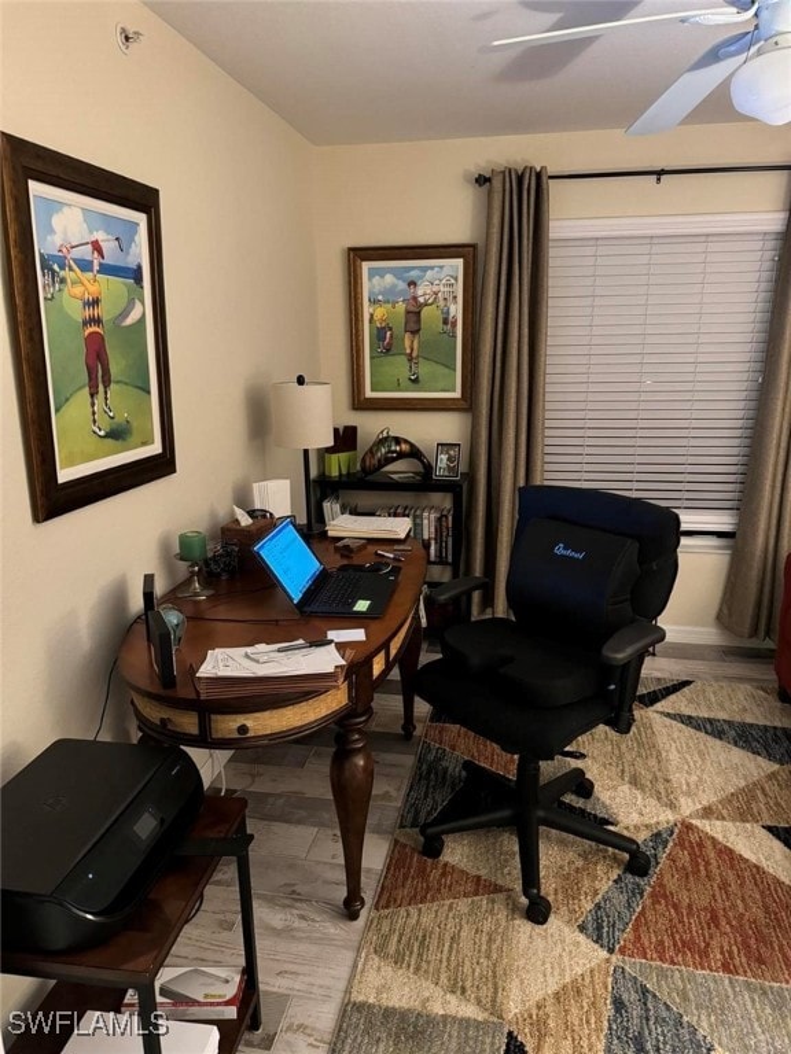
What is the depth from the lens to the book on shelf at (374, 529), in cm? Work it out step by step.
Opposite edges: (327, 525), (411, 529)
True size across the view ≈ 32.4 cm
Size in pixels = √((411 - 327)² + (529 - 525)²) = 84 px
Focal length ≈ 710 px
Depth = focal length · true size / size in pixels = 710 · 32.4 / 84 = 273.9 cm
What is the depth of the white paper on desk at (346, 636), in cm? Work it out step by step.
Opposite edges: (326, 637), (366, 634)
True size across the view ≈ 10.0 cm
Size in pixels = √((366 - 326)² + (637 - 634)²) = 40 px
Depth = focal length · true size / size in pixels = 710 · 10.0 / 40 = 177.5 cm
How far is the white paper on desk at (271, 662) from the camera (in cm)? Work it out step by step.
Opposite edges: (196, 673), (344, 662)
True size across the view ≈ 34.2 cm
Size in pixels = √((344 - 196)² + (673 - 662)²) = 148 px
Depth = focal length · true size / size in pixels = 710 · 34.2 / 148 = 164.1 cm
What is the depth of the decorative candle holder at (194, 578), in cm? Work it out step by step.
Opposite edges: (177, 554), (206, 599)
True size across the view ≈ 15.6 cm
Size in pixels = √((206 - 177)² + (599 - 554)²) = 54 px
Depth = focal length · true size / size in pixels = 710 · 15.6 / 54 = 205.1 cm
